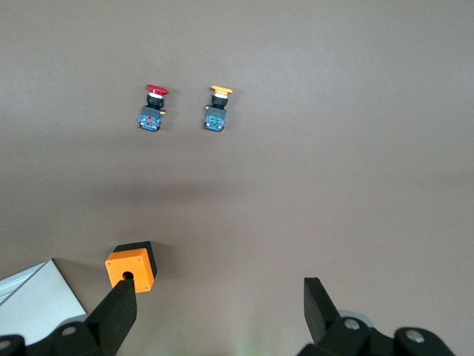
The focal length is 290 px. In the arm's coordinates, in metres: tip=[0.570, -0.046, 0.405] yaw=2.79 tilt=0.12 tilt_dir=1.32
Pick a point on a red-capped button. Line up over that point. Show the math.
Red-capped button: pixel (153, 89)
Going straight down, the gripper lands at: (228, 160)
Error right in the image ≈ -0.127 m
Error up in the image ≈ 0.132 m
Image right, in the arm's axes = (cos(yaw), sin(yaw)) = (cos(2.79), sin(2.79)) = (-0.939, 0.344)
Image up, in the arm's axes = (-sin(yaw), cos(yaw)) = (-0.344, -0.939)
Move = error right × image right + error up × image up = -0.127 × (-0.939, 0.344) + 0.132 × (-0.344, -0.939) = (0.074, -0.168) m
Goal = tip + move = (0.570, -0.046) + (0.074, -0.168) = (0.644, -0.214) m
Length of the move = √(0.074² + (-0.168)²) = 0.184 m
Lined up to begin with (within 0.02 m)? 0.184 ≥ 0.02, so no
